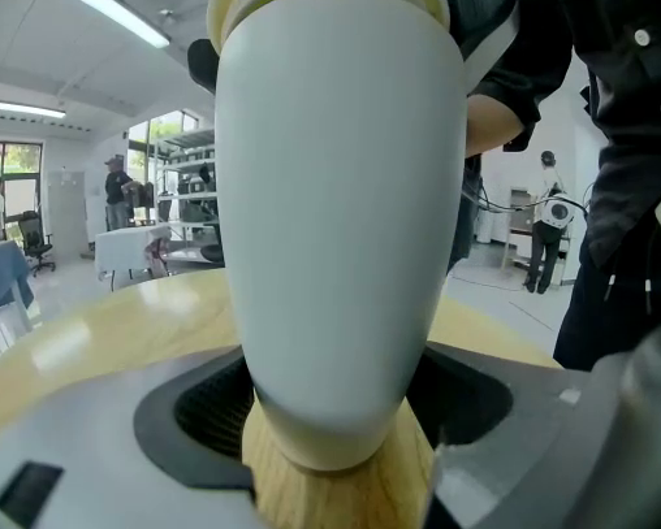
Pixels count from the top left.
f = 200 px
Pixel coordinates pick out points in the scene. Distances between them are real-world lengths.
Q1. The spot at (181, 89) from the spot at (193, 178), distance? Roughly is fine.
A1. roughly 1679 millimetres

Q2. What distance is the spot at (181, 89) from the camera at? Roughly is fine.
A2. roughly 1938 millimetres

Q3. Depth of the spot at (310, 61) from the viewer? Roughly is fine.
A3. roughly 50 millimetres

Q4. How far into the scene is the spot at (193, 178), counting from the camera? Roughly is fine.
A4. roughly 2182 millimetres

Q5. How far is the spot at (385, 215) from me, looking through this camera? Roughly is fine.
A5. roughly 67 millimetres

